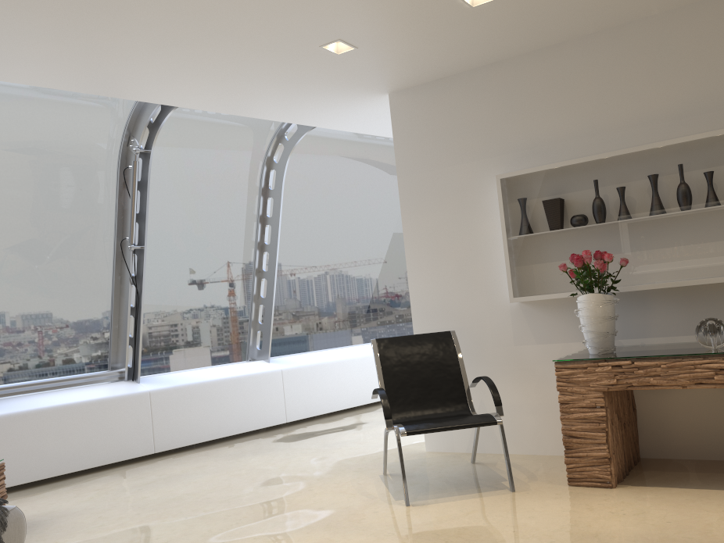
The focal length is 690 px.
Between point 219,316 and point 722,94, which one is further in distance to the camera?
point 219,316

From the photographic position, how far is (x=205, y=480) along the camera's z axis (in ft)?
17.2

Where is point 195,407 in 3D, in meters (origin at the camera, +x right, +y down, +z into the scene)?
(-1.61, 1.32, 6.67)

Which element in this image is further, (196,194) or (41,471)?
(196,194)

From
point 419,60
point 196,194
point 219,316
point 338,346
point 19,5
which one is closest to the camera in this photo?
point 19,5

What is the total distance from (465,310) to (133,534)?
2.78 meters

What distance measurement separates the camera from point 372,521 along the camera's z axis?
150 inches

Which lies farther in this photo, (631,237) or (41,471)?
(41,471)

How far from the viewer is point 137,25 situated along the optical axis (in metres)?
3.92

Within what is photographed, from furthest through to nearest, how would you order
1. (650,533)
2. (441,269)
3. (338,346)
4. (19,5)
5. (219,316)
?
(338,346) > (219,316) > (441,269) > (19,5) > (650,533)

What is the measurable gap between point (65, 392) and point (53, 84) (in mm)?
2760

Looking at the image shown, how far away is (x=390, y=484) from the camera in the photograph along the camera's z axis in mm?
4576

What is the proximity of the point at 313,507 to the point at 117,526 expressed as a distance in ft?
3.96

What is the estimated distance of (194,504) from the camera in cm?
456

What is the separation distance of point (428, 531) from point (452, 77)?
133 inches

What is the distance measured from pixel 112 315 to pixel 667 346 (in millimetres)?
4788

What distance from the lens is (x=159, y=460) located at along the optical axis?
6.24 meters

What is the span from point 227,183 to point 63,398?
2648 millimetres

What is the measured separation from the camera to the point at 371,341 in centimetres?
499

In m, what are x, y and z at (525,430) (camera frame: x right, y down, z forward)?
(1.19, 1.16, 5.07)

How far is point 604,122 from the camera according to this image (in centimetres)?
476

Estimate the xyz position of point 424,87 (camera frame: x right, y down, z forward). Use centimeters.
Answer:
(50, -145, 549)

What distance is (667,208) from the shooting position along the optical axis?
4.39 metres
